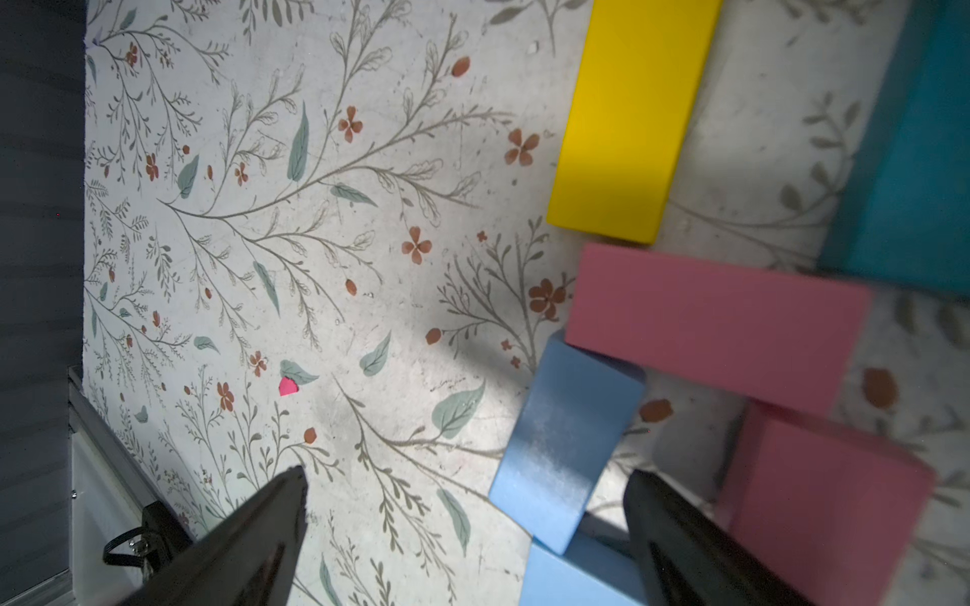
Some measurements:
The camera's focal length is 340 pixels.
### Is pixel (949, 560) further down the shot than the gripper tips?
Yes.

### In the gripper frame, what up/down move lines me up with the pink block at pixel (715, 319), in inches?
1.8 up

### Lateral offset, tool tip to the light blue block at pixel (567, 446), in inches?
1.1 to the right

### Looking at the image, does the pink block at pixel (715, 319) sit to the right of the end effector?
Yes.

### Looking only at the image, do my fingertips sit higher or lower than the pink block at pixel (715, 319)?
Lower.

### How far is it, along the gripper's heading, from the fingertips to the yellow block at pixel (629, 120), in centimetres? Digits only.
3.7

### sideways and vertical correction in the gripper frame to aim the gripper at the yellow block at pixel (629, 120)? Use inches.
1.6 to the right and 3.4 up

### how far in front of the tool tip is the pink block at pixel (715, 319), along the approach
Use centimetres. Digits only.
1.1

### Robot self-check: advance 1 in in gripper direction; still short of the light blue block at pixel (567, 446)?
No.

